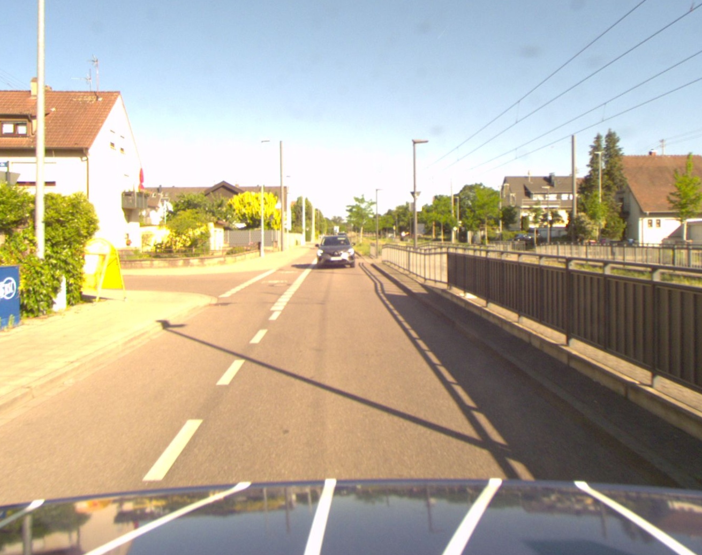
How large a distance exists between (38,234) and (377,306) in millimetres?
6818

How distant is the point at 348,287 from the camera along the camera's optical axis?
1444 cm

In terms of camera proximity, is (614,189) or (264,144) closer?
(264,144)

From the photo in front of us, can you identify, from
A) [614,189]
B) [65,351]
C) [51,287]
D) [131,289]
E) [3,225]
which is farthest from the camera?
[614,189]

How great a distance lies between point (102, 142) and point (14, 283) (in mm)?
23929

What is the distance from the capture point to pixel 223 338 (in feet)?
26.8

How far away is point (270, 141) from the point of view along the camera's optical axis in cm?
3521

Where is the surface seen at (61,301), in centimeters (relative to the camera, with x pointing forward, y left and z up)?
(951, 577, -47)

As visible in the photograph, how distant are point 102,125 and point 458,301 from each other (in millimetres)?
26716

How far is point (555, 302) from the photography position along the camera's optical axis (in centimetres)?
572

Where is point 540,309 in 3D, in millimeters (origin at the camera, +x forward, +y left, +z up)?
(6141, -2300, -378)

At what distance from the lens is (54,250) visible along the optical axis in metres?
9.16

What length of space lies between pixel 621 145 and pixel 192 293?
4620cm

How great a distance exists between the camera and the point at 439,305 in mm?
10022

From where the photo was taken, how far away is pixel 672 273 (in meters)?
16.6

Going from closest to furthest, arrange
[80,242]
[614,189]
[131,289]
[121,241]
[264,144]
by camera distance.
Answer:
[80,242], [131,289], [121,241], [264,144], [614,189]

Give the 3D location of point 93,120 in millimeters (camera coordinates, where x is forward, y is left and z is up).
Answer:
(27925, 15487, 9380)

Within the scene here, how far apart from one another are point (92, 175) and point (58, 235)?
20705mm

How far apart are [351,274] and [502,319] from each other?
1249 centimetres

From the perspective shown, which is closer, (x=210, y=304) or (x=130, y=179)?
(x=210, y=304)

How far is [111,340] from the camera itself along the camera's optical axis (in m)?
7.44

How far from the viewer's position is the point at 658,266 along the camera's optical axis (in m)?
17.8

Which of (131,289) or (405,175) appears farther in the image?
(405,175)
